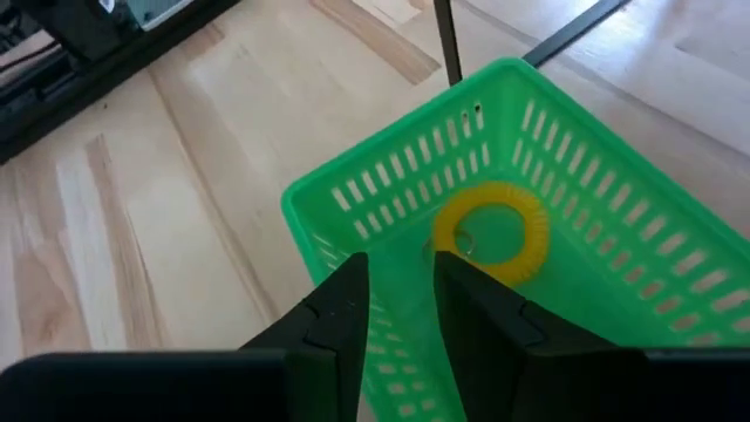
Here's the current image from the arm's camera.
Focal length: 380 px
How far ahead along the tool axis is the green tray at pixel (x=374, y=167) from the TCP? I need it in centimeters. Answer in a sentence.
Along where the gripper points, the separation between its tips and the green tray at pixel (x=374, y=167) is 6.0 centimeters.

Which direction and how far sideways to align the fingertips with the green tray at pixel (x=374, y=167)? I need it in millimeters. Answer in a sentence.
I need to move sideways to line up with the green tray at pixel (x=374, y=167), and the move is 10 millimeters to the left.

